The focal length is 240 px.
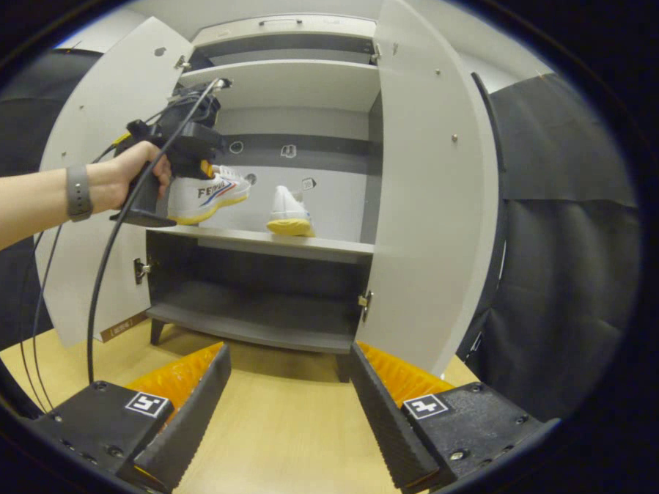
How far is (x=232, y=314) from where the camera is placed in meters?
0.438

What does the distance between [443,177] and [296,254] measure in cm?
49.9

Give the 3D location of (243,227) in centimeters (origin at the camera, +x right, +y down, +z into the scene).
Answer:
(-25.3, -6.7, 65.9)

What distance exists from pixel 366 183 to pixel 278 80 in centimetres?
40.7

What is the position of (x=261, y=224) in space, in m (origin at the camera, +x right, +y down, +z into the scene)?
(-0.196, -0.075, 0.659)

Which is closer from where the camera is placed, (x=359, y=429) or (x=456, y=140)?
(x=456, y=140)

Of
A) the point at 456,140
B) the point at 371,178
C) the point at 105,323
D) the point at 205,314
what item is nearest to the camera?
the point at 456,140

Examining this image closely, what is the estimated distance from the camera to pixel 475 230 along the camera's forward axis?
0.142m

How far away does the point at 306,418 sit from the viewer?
303 mm

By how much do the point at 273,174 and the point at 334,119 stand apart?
0.902 ft

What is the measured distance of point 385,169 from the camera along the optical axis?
0.363 metres

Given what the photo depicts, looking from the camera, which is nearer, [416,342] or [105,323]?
[416,342]

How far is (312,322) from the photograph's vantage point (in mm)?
462

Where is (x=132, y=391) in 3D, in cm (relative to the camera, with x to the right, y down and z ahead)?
(-7.7, 6.8, 5.1)

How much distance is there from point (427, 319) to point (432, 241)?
0.259 feet

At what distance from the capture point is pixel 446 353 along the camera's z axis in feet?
0.488

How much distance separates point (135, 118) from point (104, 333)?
0.562 m

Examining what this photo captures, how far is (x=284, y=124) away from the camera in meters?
0.626

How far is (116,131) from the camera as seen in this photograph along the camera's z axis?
0.763ft

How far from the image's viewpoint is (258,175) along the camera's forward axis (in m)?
0.642

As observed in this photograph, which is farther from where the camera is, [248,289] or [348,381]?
[248,289]

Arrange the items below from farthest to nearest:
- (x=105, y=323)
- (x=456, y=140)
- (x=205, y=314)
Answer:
(x=205, y=314) > (x=105, y=323) > (x=456, y=140)

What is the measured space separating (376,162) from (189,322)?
0.545 metres
